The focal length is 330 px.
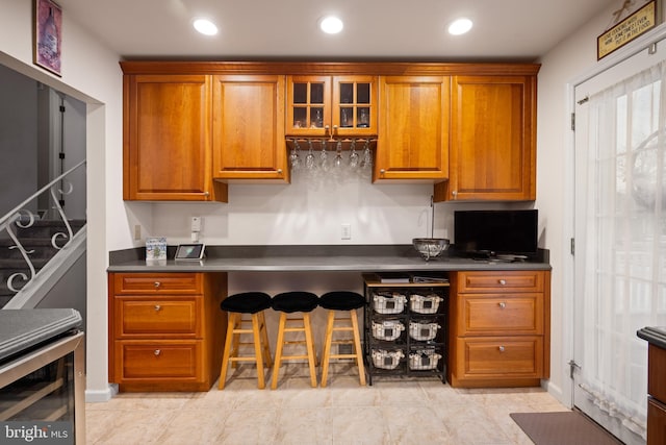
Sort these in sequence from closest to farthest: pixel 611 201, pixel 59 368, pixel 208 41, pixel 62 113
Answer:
pixel 59 368, pixel 611 201, pixel 208 41, pixel 62 113

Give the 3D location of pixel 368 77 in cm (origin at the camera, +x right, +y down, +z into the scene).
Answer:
(27, -110, 253)

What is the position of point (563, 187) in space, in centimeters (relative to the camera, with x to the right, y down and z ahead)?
(157, -24, 227)

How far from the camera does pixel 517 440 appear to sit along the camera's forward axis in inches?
74.8

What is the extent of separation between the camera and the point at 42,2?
180 cm

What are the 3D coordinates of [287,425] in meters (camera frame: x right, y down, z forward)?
(-0.27, 1.23, 2.02)

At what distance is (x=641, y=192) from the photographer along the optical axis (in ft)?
5.64

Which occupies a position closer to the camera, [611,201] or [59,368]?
[59,368]

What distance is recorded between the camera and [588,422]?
205 centimetres

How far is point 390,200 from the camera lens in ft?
9.66

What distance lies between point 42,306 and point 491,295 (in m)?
3.24

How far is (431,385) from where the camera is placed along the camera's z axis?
2.49 metres

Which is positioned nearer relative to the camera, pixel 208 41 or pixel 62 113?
pixel 208 41

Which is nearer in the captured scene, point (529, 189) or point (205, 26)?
point (205, 26)

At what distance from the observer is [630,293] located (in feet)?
5.86

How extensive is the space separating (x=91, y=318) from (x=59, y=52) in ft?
5.51

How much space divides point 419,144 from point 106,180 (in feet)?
7.47

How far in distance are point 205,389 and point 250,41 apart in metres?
2.49

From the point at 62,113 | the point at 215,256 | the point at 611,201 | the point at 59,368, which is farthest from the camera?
the point at 62,113

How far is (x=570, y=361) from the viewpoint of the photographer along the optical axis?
88.2 inches

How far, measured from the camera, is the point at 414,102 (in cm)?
254

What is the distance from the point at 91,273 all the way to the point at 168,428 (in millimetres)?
1144

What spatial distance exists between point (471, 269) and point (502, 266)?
0.22m
